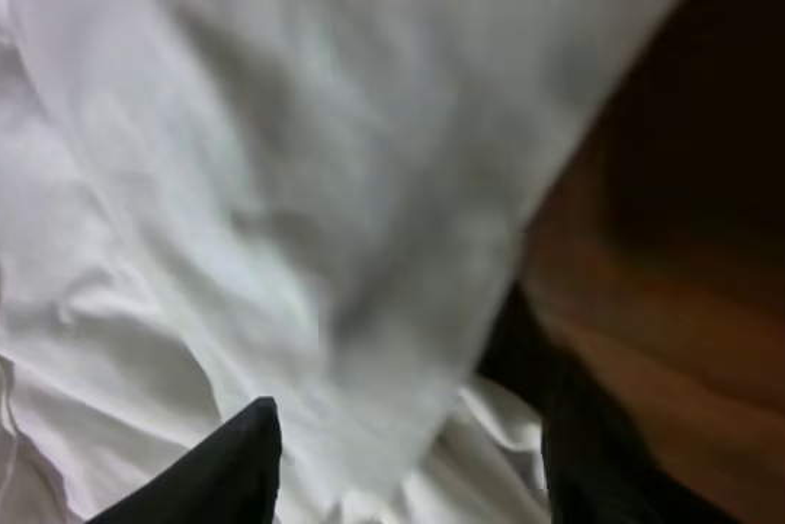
In the gripper frame, the vertical correction needed to align with the T-shirt @ (236, 219) is 25 millimetres up.
The T-shirt @ (236, 219) lies to the gripper's left.
Moving straight along its axis, the tool tip reaches the level of the T-shirt @ (236, 219) after 57 millimetres.
